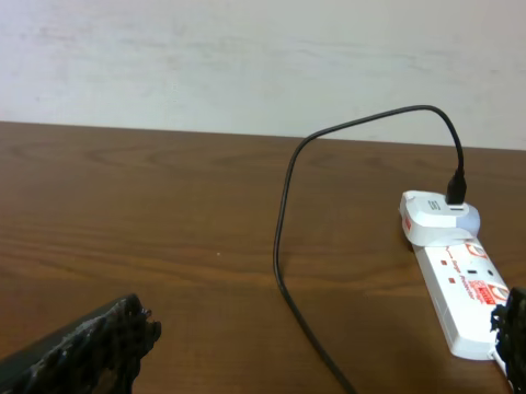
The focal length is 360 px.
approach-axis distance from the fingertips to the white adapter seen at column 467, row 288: 6.5 in.
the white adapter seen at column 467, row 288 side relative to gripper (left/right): Right.
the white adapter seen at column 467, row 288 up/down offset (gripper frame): Down: 4.8 in.
